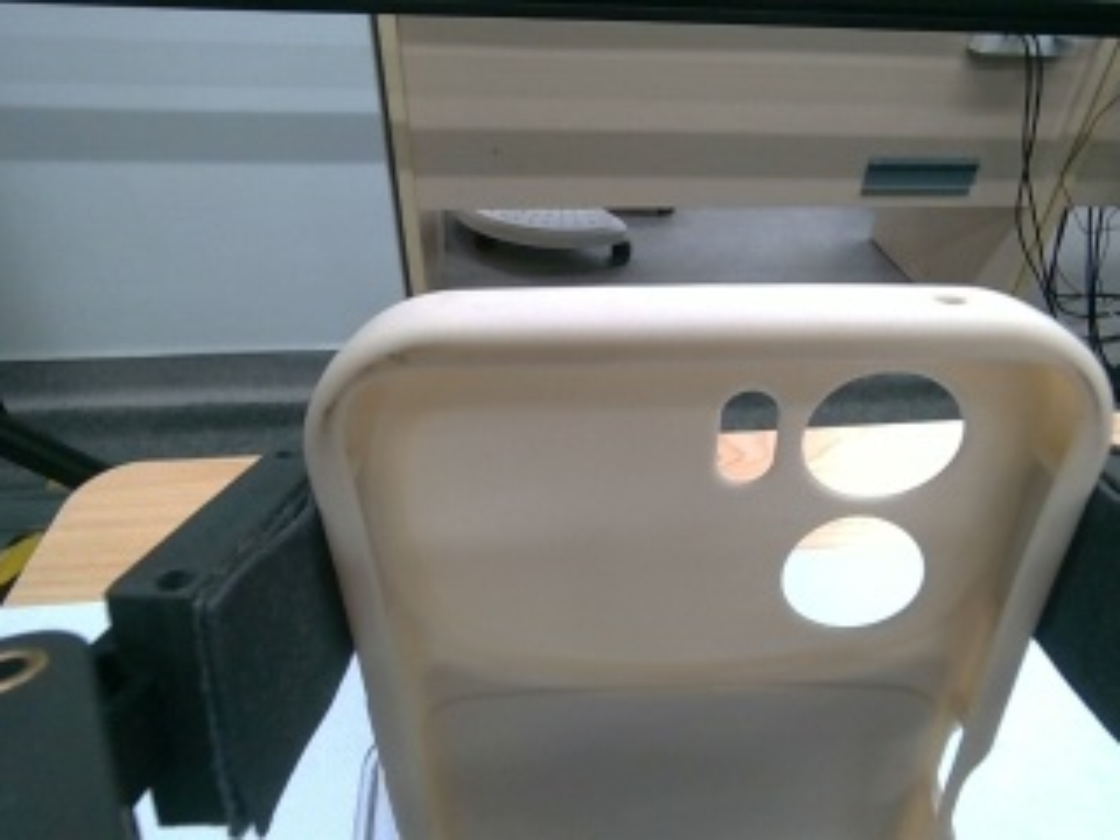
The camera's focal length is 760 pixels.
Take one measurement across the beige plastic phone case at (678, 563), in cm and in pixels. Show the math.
Actual size ≈ 7.5 cm
Endpoints: (337, 563), (1055, 563)
Size in the image = 1055 − 337 = 718 px
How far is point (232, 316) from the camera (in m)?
1.31
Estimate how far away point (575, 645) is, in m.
0.09
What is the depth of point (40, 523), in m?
1.14
